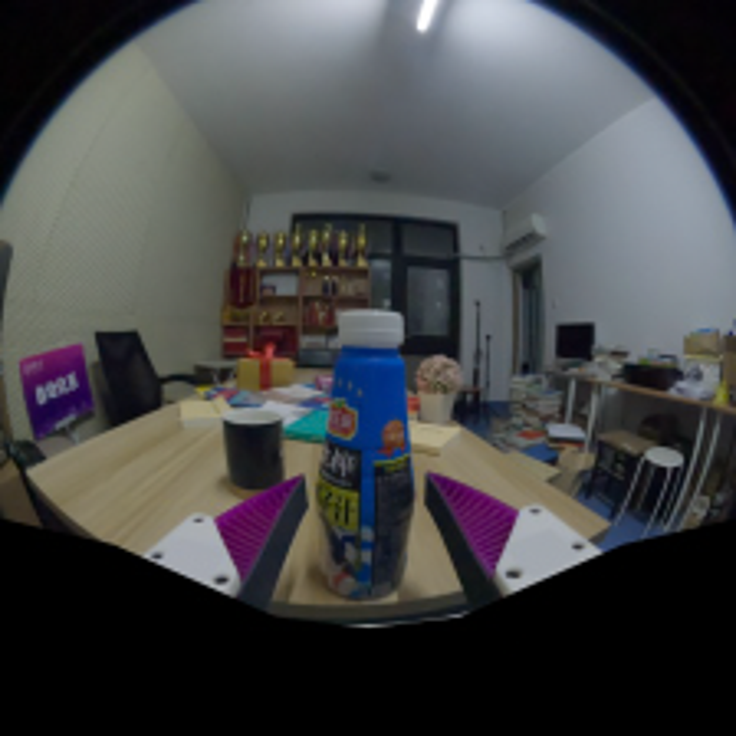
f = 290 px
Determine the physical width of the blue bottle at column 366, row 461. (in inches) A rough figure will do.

2 inches

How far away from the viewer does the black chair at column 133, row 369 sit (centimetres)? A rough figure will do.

131 centimetres

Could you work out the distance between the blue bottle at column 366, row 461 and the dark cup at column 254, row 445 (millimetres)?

206 millimetres

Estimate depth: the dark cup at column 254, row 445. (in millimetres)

306 millimetres

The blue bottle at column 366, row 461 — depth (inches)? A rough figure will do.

6 inches

